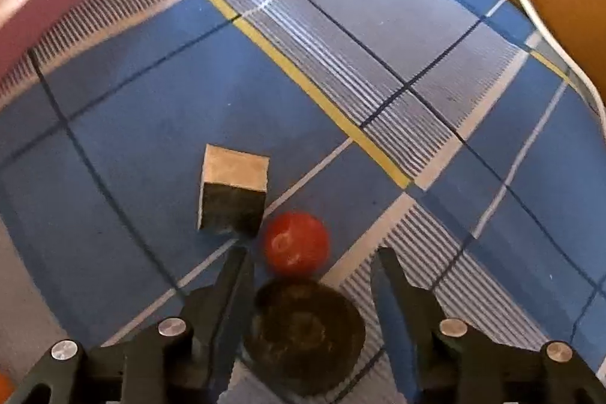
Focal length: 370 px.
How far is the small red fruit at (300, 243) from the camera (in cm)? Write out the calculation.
Actual size: about 2.4 cm
Edge pixels: (263, 243), (329, 243)
Size in pixels = 329 - 263 = 66 px
Depth = focal length * actual size / size in pixels = 370 * 2.4 / 66 = 13.5 cm
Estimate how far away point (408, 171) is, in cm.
17.7
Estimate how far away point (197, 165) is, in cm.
15.5
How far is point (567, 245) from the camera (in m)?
0.18
